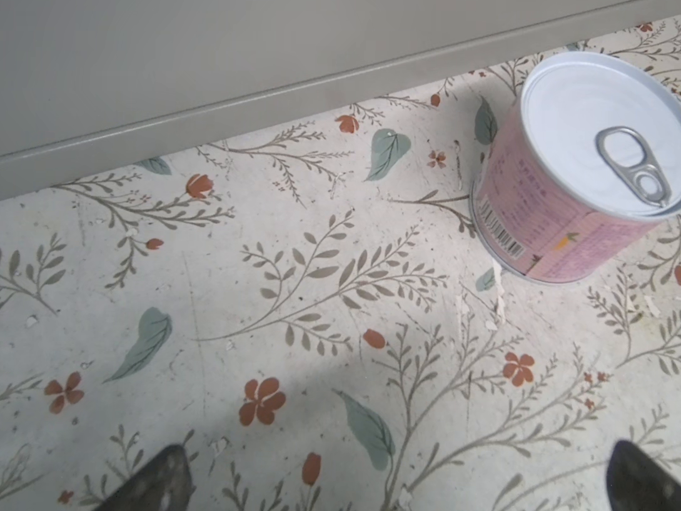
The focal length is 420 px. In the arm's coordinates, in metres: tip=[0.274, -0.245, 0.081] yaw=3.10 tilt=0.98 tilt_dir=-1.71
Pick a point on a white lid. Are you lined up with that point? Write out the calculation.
White lid: pixel (585, 94)
Where the gripper would land if lowered straight down: (365, 473)
Error right in the image: about 0.079 m
Error up in the image: about 0.123 m
Image right, in the arm's axes = (cos(yaw), sin(yaw)) = (cos(3.10), sin(3.10)) = (-0.999, 0.042)
Image up, in the arm's axes = (-sin(yaw), cos(yaw)) = (-0.042, -0.999)
Move = error right * image right + error up * image up = 0.079 * (-0.999, 0.042) + 0.123 * (-0.042, -0.999) = (-0.084, -0.120) m
New position = tip + move = (0.274, -0.245) + (-0.084, -0.120) = (0.190, -0.365) m
Length of the move = sqrt((-0.084)^2 + (-0.120)^2) = 0.146 m
Lined up (within 0.02 m)? 0.146 >= 0.02, so no
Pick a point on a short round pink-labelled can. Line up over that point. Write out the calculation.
Short round pink-labelled can: pixel (593, 167)
Where the gripper would land if lowered straight down: (365, 473)
Error right in the image: about 0.074 m
Error up in the image: about 0.090 m
Image right, in the arm's axes = (cos(yaw), sin(yaw)) = (cos(3.10), sin(3.10)) = (-0.999, 0.042)
Image up, in the arm's axes = (-sin(yaw), cos(yaw)) = (-0.042, -0.999)
Move = error right * image right + error up * image up = 0.074 * (-0.999, 0.042) + 0.090 * (-0.042, -0.999) = (-0.078, -0.087) m
New position = tip + move = (0.274, -0.245) + (-0.078, -0.087) = (0.196, -0.332) m
Length of the move = sqrt((-0.078)^2 + (-0.087)^2) = 0.117 m
Lined up before moving (within 0.02 m)? 0.117 >= 0.02, so no
